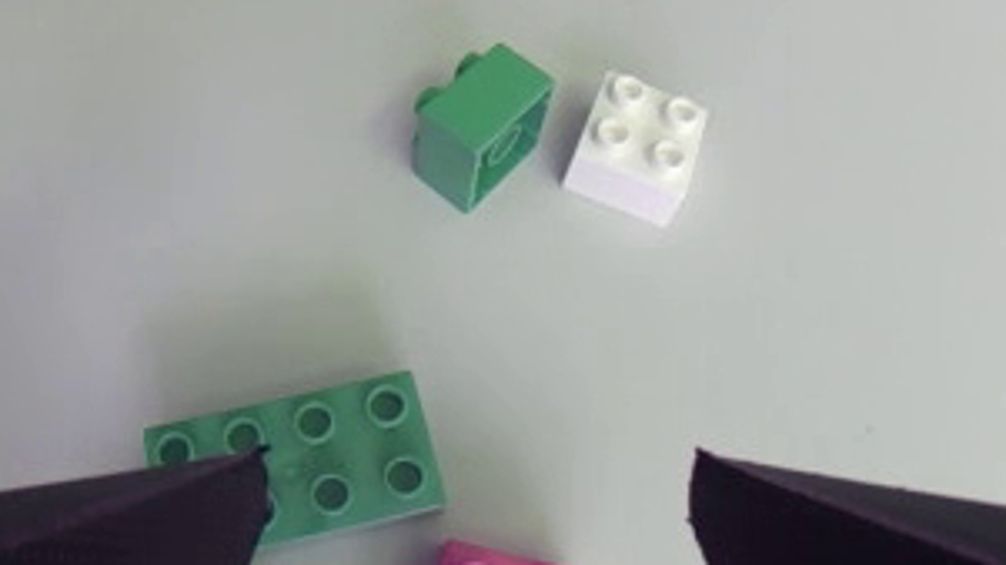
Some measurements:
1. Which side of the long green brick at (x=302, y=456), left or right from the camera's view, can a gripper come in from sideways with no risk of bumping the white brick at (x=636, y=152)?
left
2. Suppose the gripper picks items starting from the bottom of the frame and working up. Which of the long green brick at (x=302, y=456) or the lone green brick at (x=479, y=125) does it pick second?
the lone green brick
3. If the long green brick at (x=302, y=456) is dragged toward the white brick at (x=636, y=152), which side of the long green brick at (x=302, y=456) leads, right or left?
right
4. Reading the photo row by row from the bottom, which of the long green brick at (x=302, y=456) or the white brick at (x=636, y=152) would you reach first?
the long green brick
